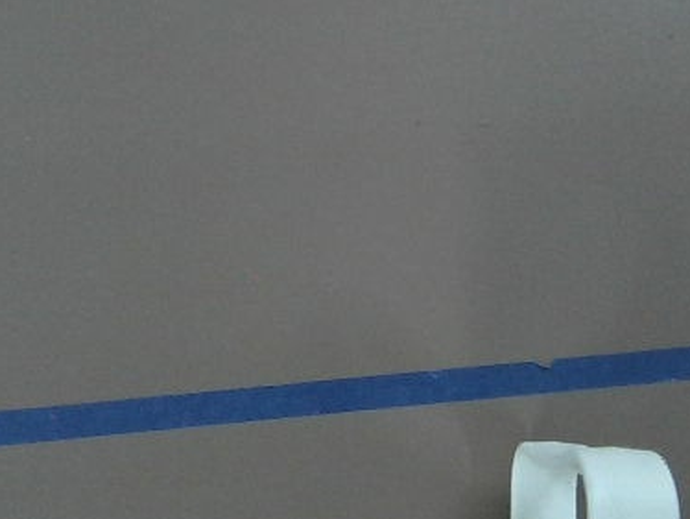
If I'm looking through this camera, how far away is the point at column 275, row 178?

0.268 m

I want to know how far the point at column 679, row 193 is from the camera.

0.271 m

At what distance from the camera does the point at column 390, row 309 appear?

0.263 m

What is the distance between the camera and the point at column 170, row 453?

0.254 m

Range to the point at column 183, row 314?

0.261 m

What is the distance between the point at column 170, row 453 and the point at column 679, row 193, measured point to point?

0.176 m

Estimate the distance from the camera to the point at column 205, row 292.

0.262 m

